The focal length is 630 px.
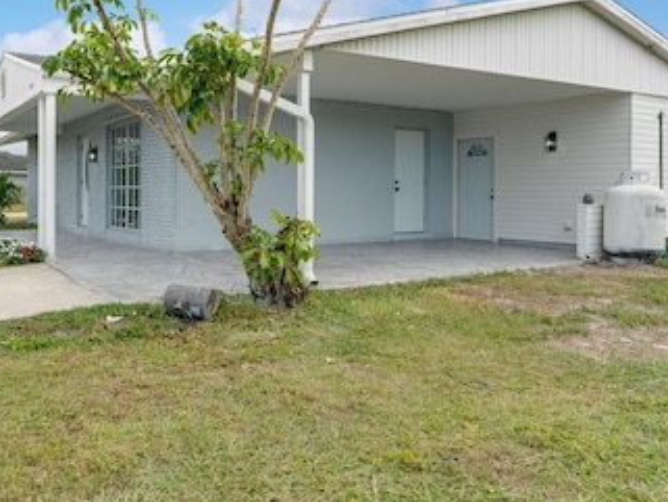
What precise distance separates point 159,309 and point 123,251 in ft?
16.9

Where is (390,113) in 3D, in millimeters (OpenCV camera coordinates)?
(1020, -2628, 12037)

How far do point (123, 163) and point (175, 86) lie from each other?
6736 mm

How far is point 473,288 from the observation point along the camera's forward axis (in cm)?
733

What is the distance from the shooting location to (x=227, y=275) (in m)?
7.76

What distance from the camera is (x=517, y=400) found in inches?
145

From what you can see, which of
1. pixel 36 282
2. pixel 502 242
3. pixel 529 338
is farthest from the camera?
pixel 502 242

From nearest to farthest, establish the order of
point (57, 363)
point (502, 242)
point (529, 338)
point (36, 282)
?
point (57, 363) → point (529, 338) → point (36, 282) → point (502, 242)

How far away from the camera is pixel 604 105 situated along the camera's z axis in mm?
11179

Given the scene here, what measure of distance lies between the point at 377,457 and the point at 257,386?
109 cm

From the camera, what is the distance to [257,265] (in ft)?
18.1

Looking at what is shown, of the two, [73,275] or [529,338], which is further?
[73,275]

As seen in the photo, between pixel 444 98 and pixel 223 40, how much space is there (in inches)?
273

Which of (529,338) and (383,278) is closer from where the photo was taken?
(529,338)

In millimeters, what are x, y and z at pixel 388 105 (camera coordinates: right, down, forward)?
(975, -2767, 11943)

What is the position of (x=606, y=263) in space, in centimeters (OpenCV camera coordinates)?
(396, 15, 995)

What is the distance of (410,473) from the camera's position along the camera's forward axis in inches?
109

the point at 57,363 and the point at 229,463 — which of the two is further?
the point at 57,363

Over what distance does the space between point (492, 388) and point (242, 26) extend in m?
3.90

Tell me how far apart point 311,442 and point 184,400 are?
0.87 metres

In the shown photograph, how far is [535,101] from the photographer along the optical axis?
11783mm

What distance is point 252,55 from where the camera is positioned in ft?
17.6

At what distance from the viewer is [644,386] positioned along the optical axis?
406 centimetres
